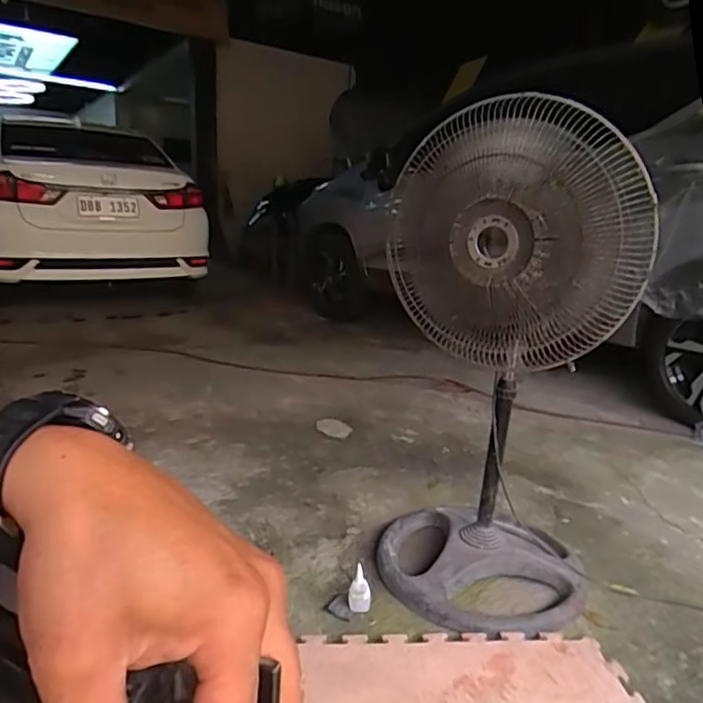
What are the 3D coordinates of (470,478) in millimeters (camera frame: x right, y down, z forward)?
(389, 416, 1915)

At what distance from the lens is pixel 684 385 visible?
2501 millimetres

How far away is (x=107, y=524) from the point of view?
0.206m

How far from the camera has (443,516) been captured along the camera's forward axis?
156.4 centimetres

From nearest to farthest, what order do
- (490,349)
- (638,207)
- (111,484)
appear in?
(111,484), (638,207), (490,349)

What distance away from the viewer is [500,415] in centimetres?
130.5

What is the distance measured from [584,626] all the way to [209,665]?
4.114ft

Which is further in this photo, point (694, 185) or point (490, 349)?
point (694, 185)

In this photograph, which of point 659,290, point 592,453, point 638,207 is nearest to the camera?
point 638,207

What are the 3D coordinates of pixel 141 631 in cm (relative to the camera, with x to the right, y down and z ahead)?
(-7.1, 9.5, 19.8)

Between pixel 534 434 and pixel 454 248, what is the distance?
4.725 ft

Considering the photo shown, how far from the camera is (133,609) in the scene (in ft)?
0.645

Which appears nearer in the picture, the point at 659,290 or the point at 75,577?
the point at 75,577

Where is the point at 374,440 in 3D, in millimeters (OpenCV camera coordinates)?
(86, 336, 2212)

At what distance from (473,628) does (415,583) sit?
16.2 cm

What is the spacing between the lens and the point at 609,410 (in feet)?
8.630

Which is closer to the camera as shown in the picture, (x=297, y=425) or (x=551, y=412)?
(x=297, y=425)

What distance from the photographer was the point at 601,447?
2.229m

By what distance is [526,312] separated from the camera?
1.112m

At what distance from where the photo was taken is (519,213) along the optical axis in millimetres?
1001

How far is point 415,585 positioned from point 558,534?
20.40 inches

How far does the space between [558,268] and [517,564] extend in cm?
72.6

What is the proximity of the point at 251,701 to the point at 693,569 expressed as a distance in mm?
1604
